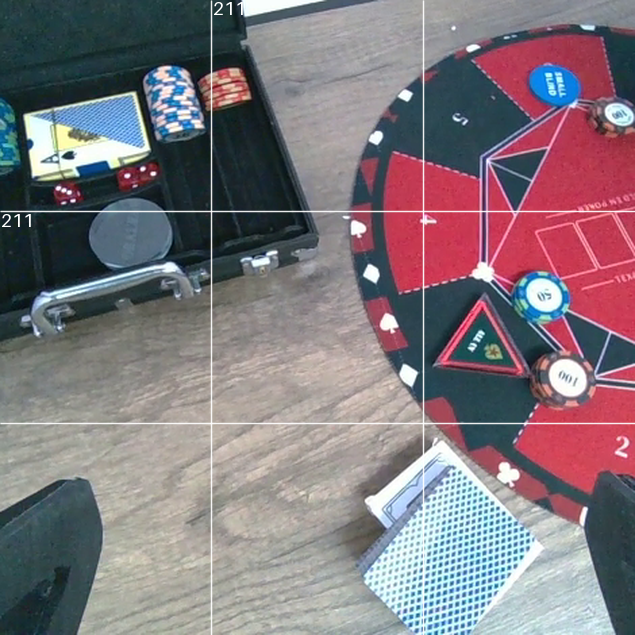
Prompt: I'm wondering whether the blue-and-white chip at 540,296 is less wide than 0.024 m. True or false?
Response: false

